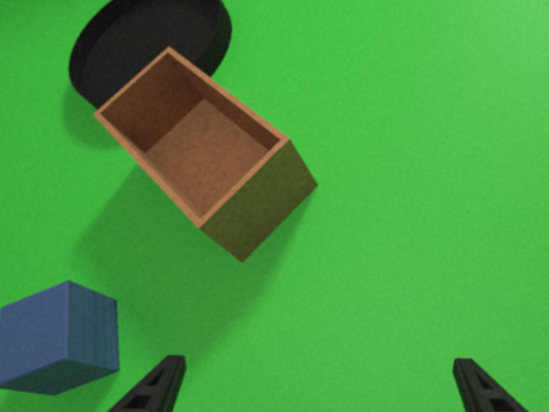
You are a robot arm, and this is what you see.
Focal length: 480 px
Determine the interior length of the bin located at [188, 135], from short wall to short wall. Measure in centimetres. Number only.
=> 10.8
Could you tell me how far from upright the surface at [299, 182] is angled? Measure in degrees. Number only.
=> 0
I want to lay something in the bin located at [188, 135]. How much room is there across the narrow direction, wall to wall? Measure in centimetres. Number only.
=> 5.3
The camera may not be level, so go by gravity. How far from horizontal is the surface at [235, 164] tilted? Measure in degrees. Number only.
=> 0
